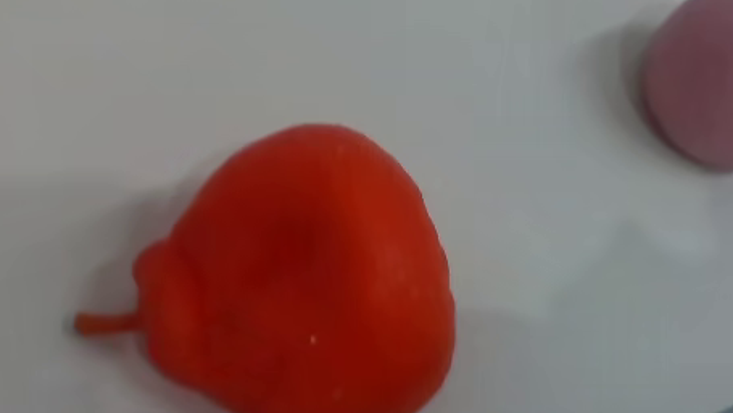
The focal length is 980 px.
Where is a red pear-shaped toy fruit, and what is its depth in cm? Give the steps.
Position in the image: (297, 300)
Opposite edges: (214, 399), (416, 187)
Apparent size = √((416 - 214)² + (399 - 187)²) = 293 px
Real size ≈ 7.7 cm
Distance from the camera = focal length · real size / apparent size = 980 · 7.7 / 293 = 25.8 cm
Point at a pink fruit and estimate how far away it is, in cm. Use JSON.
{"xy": [712, 70], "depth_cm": 33.0}
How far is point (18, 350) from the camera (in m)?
0.28
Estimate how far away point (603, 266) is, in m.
0.33
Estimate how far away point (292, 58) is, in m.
0.33
